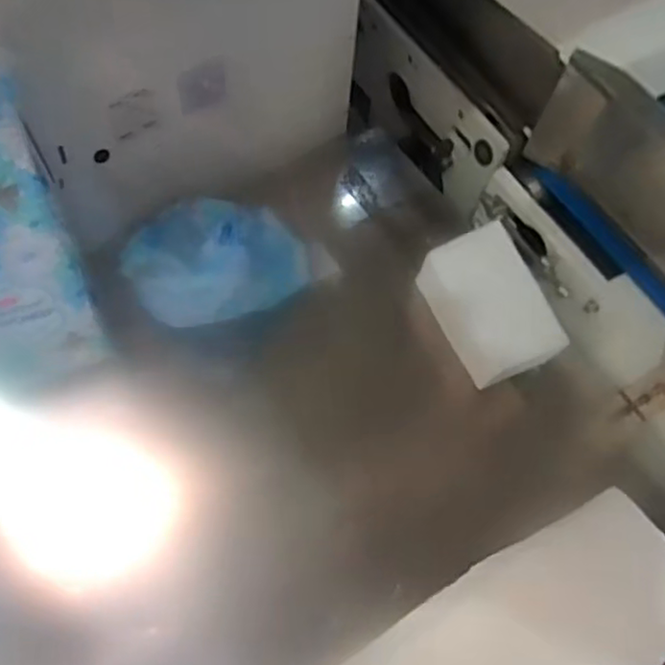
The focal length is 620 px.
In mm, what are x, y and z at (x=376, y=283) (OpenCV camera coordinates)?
(52, -59, 848)

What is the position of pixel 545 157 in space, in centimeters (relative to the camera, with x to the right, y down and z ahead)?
(21.9, -17.9, 73.7)

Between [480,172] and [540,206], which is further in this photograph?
[480,172]

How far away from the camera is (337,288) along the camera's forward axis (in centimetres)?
79.6

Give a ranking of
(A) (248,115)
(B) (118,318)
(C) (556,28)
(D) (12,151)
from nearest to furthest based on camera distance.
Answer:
(D) (12,151) → (B) (118,318) → (A) (248,115) → (C) (556,28)

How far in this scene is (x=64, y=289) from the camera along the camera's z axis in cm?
59.3

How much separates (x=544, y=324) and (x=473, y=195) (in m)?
0.228

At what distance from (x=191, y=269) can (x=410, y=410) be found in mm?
376

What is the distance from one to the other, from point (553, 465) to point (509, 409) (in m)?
0.088

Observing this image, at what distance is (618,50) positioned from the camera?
87.2cm

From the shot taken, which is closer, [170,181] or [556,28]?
[170,181]

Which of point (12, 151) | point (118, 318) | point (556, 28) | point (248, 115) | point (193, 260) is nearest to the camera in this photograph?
point (12, 151)

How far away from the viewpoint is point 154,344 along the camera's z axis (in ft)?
2.378

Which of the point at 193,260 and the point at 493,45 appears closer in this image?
the point at 193,260

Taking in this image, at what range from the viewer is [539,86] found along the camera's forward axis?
2.440 feet

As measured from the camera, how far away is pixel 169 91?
2.305ft

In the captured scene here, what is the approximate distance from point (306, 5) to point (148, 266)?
0.332m

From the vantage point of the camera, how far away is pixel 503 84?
0.780 meters

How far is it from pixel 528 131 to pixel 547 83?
0.166ft

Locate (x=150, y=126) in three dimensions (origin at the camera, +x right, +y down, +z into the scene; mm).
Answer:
(-209, -228, 710)

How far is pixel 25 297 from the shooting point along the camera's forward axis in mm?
579

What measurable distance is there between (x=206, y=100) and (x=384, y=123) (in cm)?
34.3

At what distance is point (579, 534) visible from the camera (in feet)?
1.315
